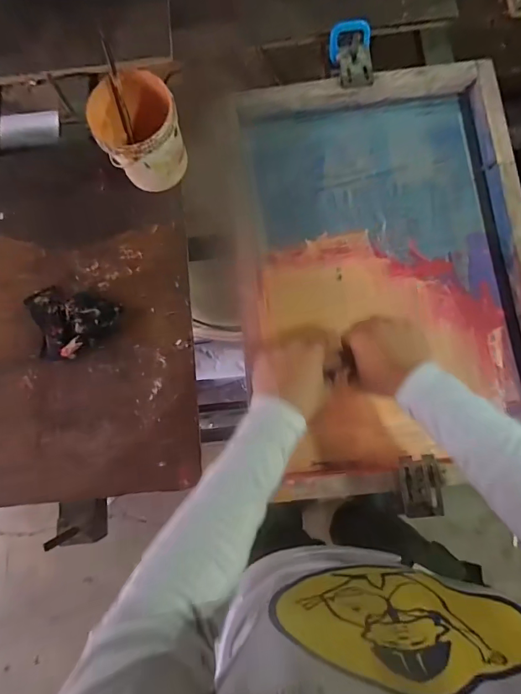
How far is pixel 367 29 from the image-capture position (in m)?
0.67

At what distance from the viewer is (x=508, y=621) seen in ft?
1.00

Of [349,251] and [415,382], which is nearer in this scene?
[415,382]

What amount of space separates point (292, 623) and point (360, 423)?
0.972 feet

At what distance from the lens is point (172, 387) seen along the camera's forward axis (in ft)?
2.00

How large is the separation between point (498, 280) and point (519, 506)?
38.4 cm

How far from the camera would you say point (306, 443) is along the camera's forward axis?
22.49 inches

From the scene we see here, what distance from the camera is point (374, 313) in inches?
23.80

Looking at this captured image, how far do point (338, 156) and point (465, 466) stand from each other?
1.724 feet

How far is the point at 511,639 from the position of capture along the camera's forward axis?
10.96 inches

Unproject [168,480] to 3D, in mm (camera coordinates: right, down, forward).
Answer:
(-139, 202, 583)

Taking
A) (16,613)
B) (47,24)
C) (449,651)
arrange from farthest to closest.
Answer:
(16,613)
(47,24)
(449,651)

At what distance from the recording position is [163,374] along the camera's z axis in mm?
613

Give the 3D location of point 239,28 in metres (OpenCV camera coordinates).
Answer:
(-0.041, -0.625, 0.760)

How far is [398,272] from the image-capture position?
616 millimetres

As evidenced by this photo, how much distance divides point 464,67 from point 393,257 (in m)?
0.34

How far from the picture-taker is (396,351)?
0.45 metres

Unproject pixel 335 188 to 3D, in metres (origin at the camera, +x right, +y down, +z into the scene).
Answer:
(0.127, -0.266, 0.651)

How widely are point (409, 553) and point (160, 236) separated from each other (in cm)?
71.5

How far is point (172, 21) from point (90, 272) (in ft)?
1.78

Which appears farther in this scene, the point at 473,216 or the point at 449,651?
the point at 473,216

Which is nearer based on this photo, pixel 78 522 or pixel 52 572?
pixel 78 522

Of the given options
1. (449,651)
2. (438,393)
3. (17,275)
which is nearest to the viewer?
(449,651)
